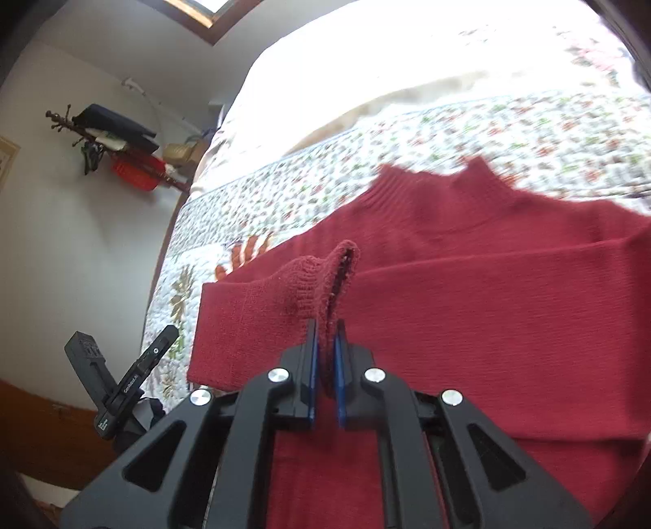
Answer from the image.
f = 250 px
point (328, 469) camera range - 0.177 m
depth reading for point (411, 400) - 0.061 m
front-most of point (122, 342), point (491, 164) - Point (491, 164)
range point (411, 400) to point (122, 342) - 2.497 m
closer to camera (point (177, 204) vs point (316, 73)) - Point (316, 73)
